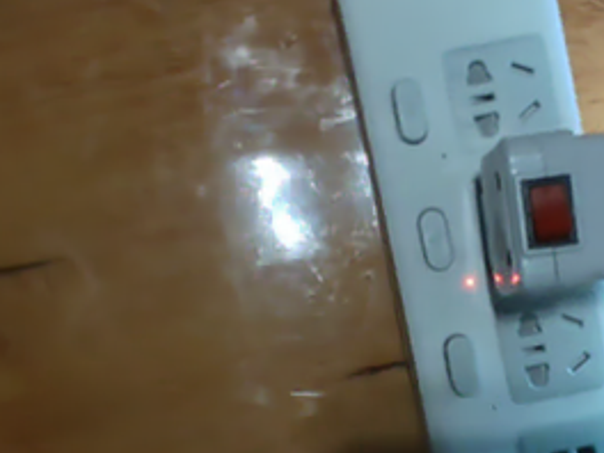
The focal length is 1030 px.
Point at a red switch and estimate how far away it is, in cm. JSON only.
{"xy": [552, 209], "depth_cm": 27.7}
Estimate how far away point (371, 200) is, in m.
0.37
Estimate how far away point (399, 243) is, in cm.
33.9
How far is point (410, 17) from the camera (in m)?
0.34
